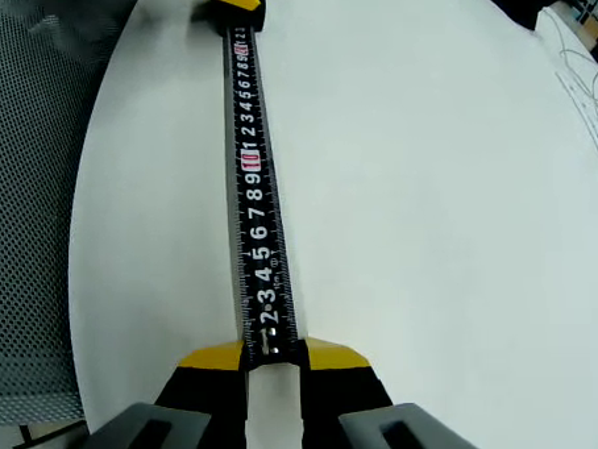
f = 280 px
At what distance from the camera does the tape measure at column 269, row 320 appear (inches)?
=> roughly 4.6 in
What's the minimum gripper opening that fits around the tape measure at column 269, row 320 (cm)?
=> roughly 2.4 cm
